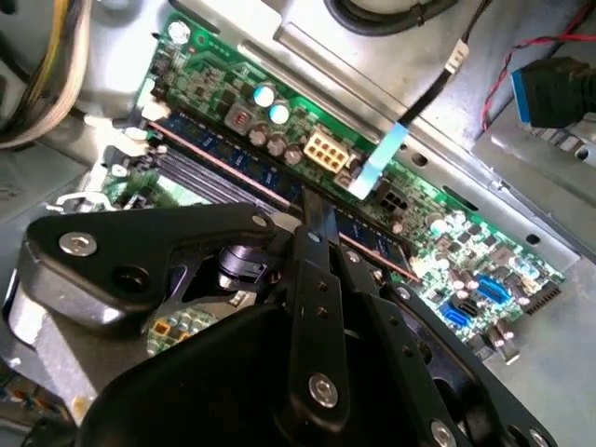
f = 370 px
Operator: For my depth test, please say which of point x=397, y=191 and point x=535, y=297 is the farther object. Format: JSON
Robot: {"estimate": "point x=535, y=297"}
Operator: I want to know how far point x=402, y=53 is from the camera. Answer in inches. Format: JSON
Robot: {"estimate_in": 6.6}
Operator: How far off is point x=142, y=72 from whoever took this picture in inches? Format: JSON
Robot: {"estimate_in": 6.7}
Operator: Given 3 inches, is point x=67, y=33 nearer the camera than that? Format: JSON
Robot: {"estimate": false}
Operator: Is point x=410, y=163 less than 20 inches away from where the picture was taken? Format: JSON
Robot: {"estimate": true}
Operator: Where along the depth axis is point x=72, y=72, counting from the camera in inches? Format: JSON
Robot: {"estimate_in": 6.4}
Operator: What's the 3D distance point x=397, y=191 to point x=402, y=53 in inches? Format: JSON
Robot: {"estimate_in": 2.5}
